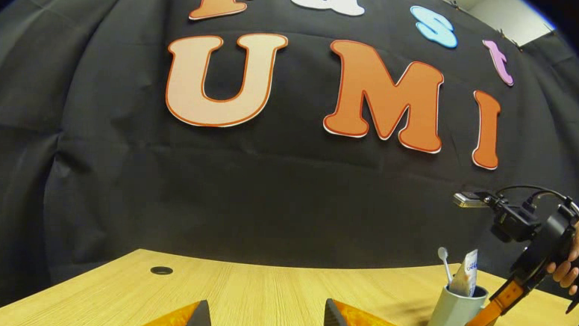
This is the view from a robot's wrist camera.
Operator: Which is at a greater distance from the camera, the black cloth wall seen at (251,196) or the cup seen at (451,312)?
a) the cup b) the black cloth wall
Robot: b
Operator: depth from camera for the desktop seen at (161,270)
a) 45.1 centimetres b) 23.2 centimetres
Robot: a
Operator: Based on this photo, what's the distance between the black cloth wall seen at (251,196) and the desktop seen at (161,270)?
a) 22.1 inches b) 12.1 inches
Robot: b
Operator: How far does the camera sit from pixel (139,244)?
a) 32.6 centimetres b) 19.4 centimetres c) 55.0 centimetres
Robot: c
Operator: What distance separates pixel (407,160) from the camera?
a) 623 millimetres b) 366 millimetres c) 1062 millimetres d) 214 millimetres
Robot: a
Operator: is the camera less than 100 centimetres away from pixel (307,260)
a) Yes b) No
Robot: a
